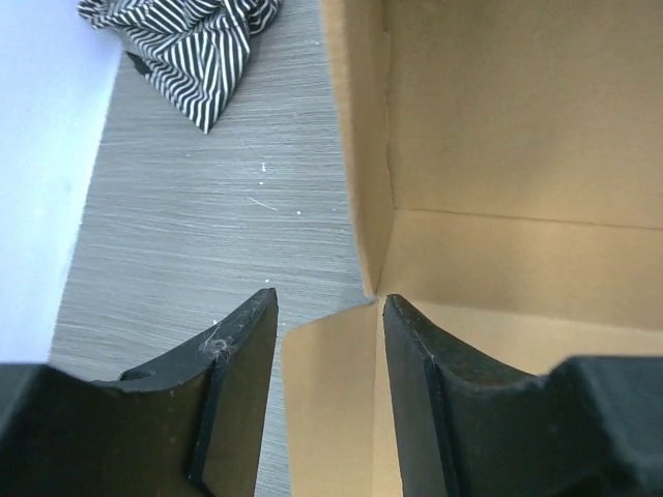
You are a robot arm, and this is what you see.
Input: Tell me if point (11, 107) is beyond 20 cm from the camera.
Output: Yes
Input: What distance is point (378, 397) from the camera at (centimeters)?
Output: 32.1 cm
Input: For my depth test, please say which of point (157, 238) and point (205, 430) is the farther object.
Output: Point (157, 238)
